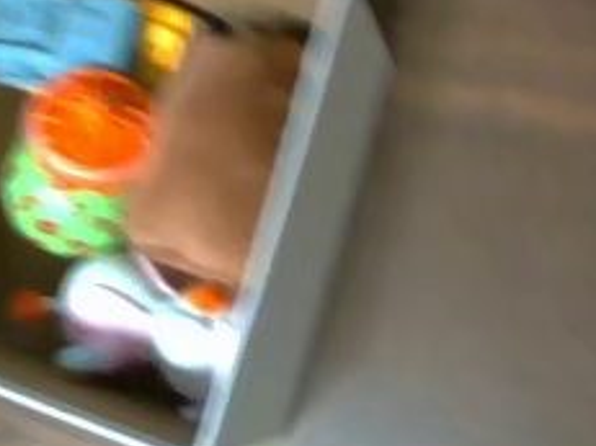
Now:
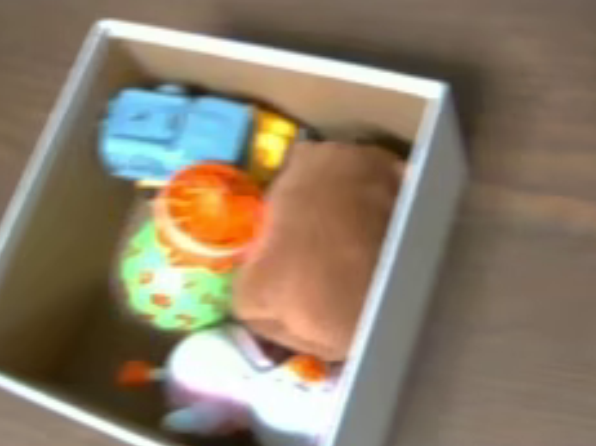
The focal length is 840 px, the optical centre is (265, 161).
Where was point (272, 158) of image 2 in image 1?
[166, 56]
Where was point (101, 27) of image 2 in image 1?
out of view
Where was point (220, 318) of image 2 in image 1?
[115, 242]
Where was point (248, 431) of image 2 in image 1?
[150, 365]
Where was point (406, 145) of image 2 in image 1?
[312, 42]
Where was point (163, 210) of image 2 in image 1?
[40, 128]
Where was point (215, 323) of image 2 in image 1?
[110, 247]
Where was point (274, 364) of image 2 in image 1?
[174, 292]
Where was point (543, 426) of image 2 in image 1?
[475, 341]
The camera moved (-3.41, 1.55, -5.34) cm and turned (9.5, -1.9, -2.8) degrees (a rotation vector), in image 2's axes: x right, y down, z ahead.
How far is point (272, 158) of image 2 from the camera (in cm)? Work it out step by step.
Match in image 1: (166, 56)
Lens distortion: small
With the camera's turn undone = (166, 56) rotated by (-9.5, 1.9, 2.8) degrees = (197, 192)
Disparity in x = 197 − 272 = -75 px
Pixels from centre = 197 − 265 = -68 px
Depth = (focal length × move right − pixels from centre × move ahead) / disparity = (840 × (-3.41) − (-68) × (-5.34)) / (-75) = (-2864.4 − 363.12) / (-75) = -3227.52 / (-75) = 43.0 cm
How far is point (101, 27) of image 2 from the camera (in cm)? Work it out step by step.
Match in image 1: out of view, so can't triangulate
Depth ≈ 43.5 cm
